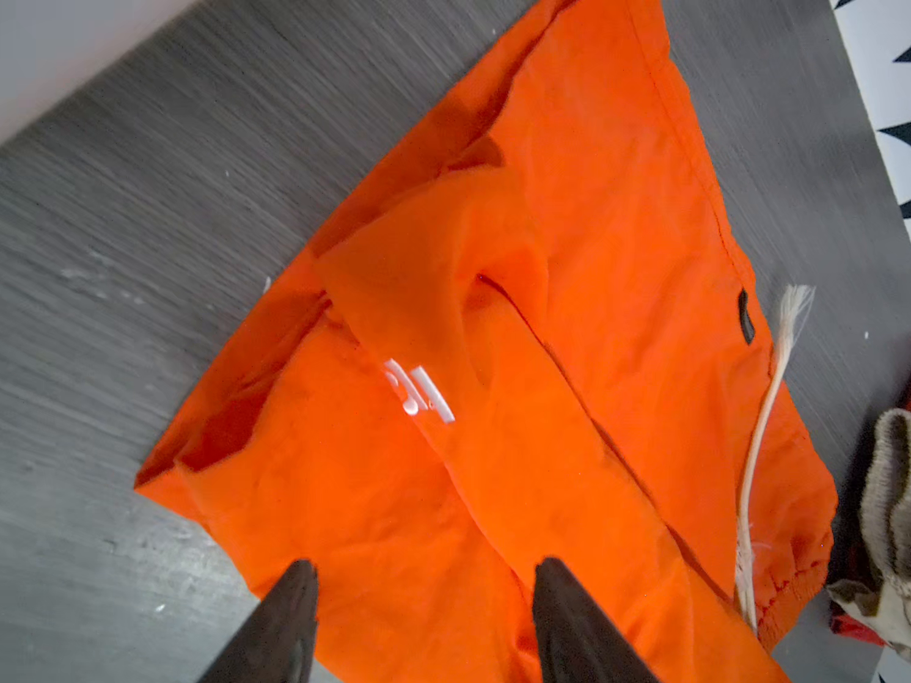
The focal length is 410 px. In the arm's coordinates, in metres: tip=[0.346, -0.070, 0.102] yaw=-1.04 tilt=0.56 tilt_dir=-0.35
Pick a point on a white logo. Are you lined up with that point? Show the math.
White logo: pixel (418, 392)
Where the gripper would land: (332, 470)
Error right in the image ≈ 0.030 m
Error up in the image ≈ 0.030 m
Image right, in the arm's axes = (cos(yaw), sin(yaw)) = (cos(-1.04), sin(-1.04)) = (0.506, -0.862)
Image up, in the arm's axes = (-sin(yaw), cos(yaw)) = (0.862, 0.506)
Move = error right · image right + error up · image up = 0.030 · (0.506, -0.862) + 0.030 · (0.862, 0.506) = (0.041, -0.011) m
Goal = tip + move = (0.346, -0.070) + (0.041, -0.011) = (0.387, -0.081) m
Length of the move = √(0.041² + (-0.011)²) = 0.042 m
Lined up (within 0.02 m)? 0.042 ≥ 0.02, so no
